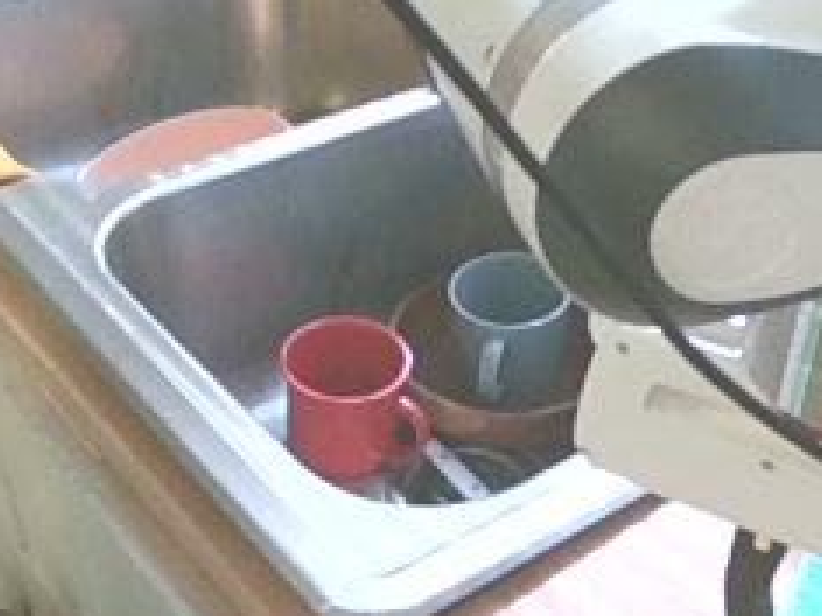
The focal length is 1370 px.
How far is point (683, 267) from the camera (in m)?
0.355
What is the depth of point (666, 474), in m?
0.518
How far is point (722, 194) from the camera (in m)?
0.343
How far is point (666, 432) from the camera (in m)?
0.507
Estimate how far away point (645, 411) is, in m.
0.508
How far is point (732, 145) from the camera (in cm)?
33.3
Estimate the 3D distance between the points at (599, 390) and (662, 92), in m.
0.196
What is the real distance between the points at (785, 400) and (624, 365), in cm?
7.4
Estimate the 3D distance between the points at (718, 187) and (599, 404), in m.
0.187
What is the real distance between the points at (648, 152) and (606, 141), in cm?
1.1
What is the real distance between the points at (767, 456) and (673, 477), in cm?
4.2
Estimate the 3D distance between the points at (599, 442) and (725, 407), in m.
0.057
